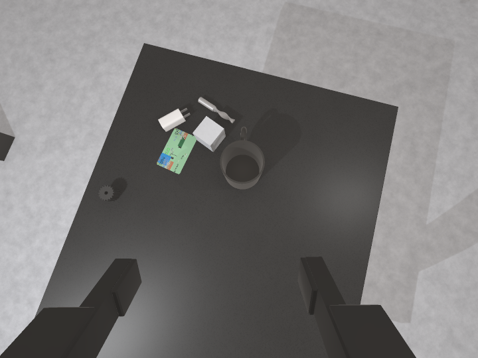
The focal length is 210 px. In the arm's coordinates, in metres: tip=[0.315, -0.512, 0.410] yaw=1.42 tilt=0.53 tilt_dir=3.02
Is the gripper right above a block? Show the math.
Block: pixel (209, 134)
Spot straight below the gripper: (237, 225)
Gap right in the picture: about -0.051 m
Gap up in the picture: about 0.172 m
Picture right, in the arm's axes = (cos(yaw), sin(yaw)) = (cos(1.42), sin(1.42)) = (0.150, 0.989)
Picture up, in the arm's axes = (-sin(yaw), cos(yaw)) = (-0.989, 0.150)
Move = gap right * picture right + gap up * picture up = -0.051 * (0.150, 0.989) + 0.172 * (-0.989, 0.150) = (-0.178, -0.025) m
Goal = tip + move = (0.315, -0.512) + (-0.178, -0.025) = (0.137, -0.537) m
Distance to move = sqrt((-0.178)^2 + (-0.025)^2) = 0.180 m
Lined up (within 0.02 m)? 0.180 >= 0.02, so no
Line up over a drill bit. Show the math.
Drill bit: pixel (214, 109)
Spot straight below the gripper: (237, 225)
Gap right in the picture: about -0.048 m
Gap up in the picture: about 0.240 m
Picture right, in the arm's axes = (cos(yaw), sin(yaw)) = (cos(1.42), sin(1.42)) = (0.150, 0.989)
Picture up, in the arm's axes = (-sin(yaw), cos(yaw)) = (-0.989, 0.150)
Move = gap right * picture right + gap up * picture up = -0.048 * (0.150, 0.989) + 0.240 * (-0.989, 0.150) = (-0.245, -0.011) m
Goal = tip + move = (0.315, -0.512) + (-0.245, -0.011) = (0.070, -0.523) m
Distance to move = sqrt((-0.245)^2 + (-0.011)^2) = 0.245 m
Lined up to begin with (within 0.02 m)? 0.245 >= 0.02, so no
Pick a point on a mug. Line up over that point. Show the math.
Mug: pixel (242, 162)
Spot straight below the gripper: (237, 225)
Gap right in the picture: about 0.010 m
Gap up in the picture: about 0.126 m
Picture right, in the arm's axes = (cos(yaw), sin(yaw)) = (cos(1.42), sin(1.42)) = (0.150, 0.989)
Picture up, in the arm's axes = (-sin(yaw), cos(yaw)) = (-0.989, 0.150)
Move = gap right * picture right + gap up * picture up = 0.010 * (0.150, 0.989) + 0.126 * (-0.989, 0.150) = (-0.123, 0.029) m
Goal = tip + move = (0.315, -0.512) + (-0.123, 0.029) = (0.192, -0.483) m
Distance to move = sqrt((-0.123)^2 + 0.029^2) = 0.126 m
Lined up to begin with (within 0.02 m)? 0.126 >= 0.02, so no
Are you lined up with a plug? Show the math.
Plug: pixel (172, 119)
Spot straight below the gripper: (237, 225)
Gap right in the picture: about -0.129 m
Gap up in the picture: about 0.211 m
Picture right, in the arm's axes = (cos(yaw), sin(yaw)) = (cos(1.42), sin(1.42)) = (0.150, 0.989)
Picture up, in the arm's axes = (-sin(yaw), cos(yaw)) = (-0.989, 0.150)
Move = gap right * picture right + gap up * picture up = -0.129 * (0.150, 0.989) + 0.211 * (-0.989, 0.150) = (-0.228, -0.096) m
Goal = tip + move = (0.315, -0.512) + (-0.228, -0.096) = (0.087, -0.608) m
Distance to move = sqrt((-0.228)^2 + (-0.096)^2) = 0.247 m
Lined up (within 0.02 m)? 0.247 >= 0.02, so no
